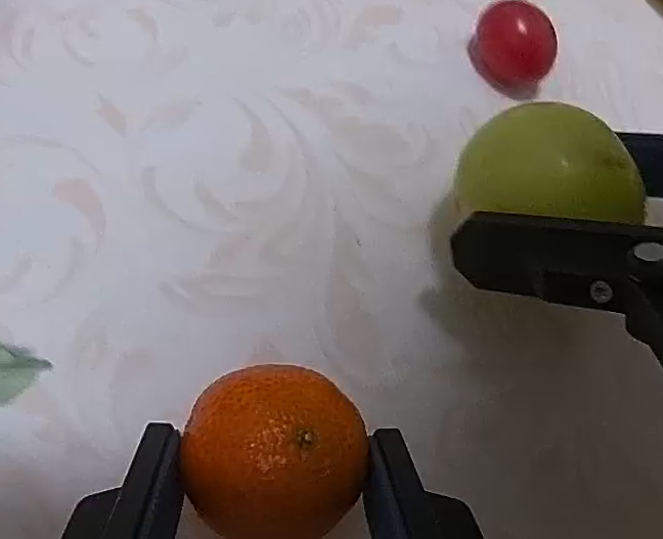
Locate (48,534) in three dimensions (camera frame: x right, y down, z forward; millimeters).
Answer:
(-61, 58, 120)

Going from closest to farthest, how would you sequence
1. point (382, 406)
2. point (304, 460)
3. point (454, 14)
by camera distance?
point (304, 460) → point (382, 406) → point (454, 14)

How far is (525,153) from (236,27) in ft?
0.352

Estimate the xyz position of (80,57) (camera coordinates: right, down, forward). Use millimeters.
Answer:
(-75, -65, 174)

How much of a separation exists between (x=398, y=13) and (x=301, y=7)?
3.8cm

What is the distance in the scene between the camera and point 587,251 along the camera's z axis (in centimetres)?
12.4

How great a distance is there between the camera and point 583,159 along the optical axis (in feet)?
0.454

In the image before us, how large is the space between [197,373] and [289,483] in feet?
0.172

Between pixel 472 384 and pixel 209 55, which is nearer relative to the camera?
pixel 472 384

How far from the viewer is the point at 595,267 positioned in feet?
0.399

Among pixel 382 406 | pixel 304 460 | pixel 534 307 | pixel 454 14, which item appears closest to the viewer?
pixel 304 460

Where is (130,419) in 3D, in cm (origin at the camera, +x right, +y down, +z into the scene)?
(-4.6, 3.5, 13.6)

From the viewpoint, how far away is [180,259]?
0.514ft

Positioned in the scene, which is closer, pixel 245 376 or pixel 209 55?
pixel 245 376

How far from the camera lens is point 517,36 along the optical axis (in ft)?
0.675

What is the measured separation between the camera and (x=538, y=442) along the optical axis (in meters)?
0.166

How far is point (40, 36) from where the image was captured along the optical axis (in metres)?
0.173

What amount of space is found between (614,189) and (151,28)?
145 millimetres

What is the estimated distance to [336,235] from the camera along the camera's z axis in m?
0.173

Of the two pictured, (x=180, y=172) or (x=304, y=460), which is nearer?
(x=304, y=460)

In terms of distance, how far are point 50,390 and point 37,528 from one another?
32mm

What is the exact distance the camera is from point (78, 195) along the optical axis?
155 millimetres
